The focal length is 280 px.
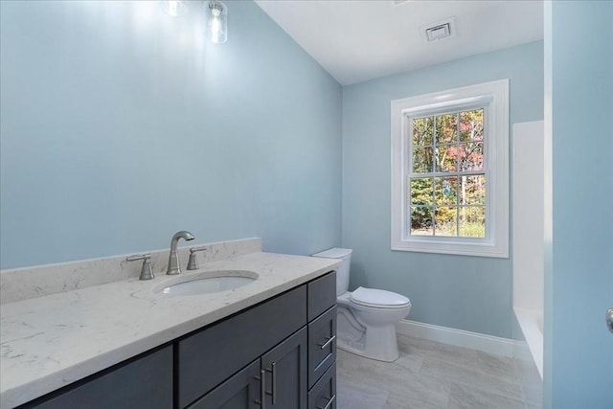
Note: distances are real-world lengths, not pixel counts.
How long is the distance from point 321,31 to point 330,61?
449 millimetres

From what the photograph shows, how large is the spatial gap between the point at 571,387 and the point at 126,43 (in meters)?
2.04

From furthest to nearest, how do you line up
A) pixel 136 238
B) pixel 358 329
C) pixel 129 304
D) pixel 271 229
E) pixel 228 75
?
pixel 358 329 → pixel 271 229 → pixel 228 75 → pixel 136 238 → pixel 129 304

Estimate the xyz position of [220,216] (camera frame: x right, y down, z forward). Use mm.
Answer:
(-458, 67, 1519)

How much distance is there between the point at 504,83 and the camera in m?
2.28

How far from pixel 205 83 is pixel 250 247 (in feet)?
3.00

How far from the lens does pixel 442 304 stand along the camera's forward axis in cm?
251

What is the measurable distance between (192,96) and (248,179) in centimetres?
54

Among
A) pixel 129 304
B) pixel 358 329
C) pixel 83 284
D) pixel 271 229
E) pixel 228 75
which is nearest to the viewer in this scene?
pixel 129 304

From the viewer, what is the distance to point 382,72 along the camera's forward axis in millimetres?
2680

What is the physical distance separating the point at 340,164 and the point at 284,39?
127 cm

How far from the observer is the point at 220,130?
1.53 m

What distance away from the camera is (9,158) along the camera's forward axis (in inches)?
32.4

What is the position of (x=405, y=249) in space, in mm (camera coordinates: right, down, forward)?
(927, 421, 2654)

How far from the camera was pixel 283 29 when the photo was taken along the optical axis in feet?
6.68

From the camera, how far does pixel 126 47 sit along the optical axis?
1105 millimetres

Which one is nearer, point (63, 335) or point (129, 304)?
point (63, 335)

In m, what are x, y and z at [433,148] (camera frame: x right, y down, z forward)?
(1.20, -0.53, 2.68)

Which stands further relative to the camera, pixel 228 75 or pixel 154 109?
pixel 228 75

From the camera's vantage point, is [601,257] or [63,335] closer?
[63,335]

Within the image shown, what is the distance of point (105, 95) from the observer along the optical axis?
3.42ft

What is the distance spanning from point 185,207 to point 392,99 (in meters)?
2.22

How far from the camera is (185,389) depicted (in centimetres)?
66
